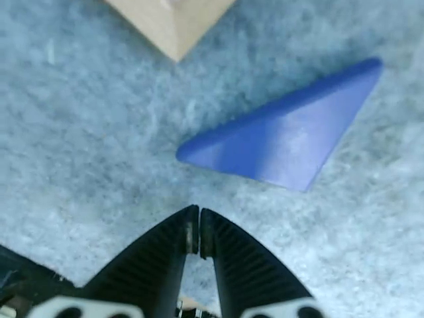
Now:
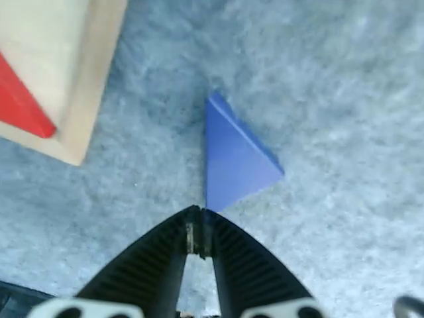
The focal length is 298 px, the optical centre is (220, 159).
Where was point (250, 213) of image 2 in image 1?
[359, 198]
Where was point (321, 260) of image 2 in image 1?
[400, 272]
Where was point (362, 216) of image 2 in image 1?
out of view
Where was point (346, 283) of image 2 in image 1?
[406, 301]
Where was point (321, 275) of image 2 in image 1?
[386, 289]
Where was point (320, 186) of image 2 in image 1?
out of view
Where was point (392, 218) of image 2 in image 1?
out of view
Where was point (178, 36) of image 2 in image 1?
out of view
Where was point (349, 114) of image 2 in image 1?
out of view
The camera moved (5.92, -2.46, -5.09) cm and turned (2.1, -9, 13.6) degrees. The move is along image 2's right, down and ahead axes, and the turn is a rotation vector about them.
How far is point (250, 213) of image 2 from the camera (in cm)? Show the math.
In image 1: (359, 198)
Lens distortion: small
Without the rotation = (359, 198) rotated by (-2.1, 9, -13.6) degrees = (429, 170)
Parallax in x = 429 − 250 = 179 px
Pixels from centre = 429 − 220 = 209 px
Depth = (focal length × move right − pixels from centre × move ahead) / parallax = (298 × 5.92 − 209 × (-5.09)) / 179 = (1764.16 − (-1063.81)) / 179 = 2827.97 / 179 = 15.8 cm
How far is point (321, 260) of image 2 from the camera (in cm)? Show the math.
In image 1: (400, 272)
Lens distortion: small
Without the rotation = (400, 272) rotated by (-2.1, 9, -13.6) degrees = (501, 242)
Parallax in x = 501 − 321 = 180 px
Pixels from centre = 501 − 220 = 281 px
Depth = (focal length × move right − pixels from centre × move ahead) / parallax = (298 × 5.92 − 281 × (-5.09)) / 180 = (1764.16 − (-1430.29)) / 180 = 3194.45 / 180 = 17.7 cm
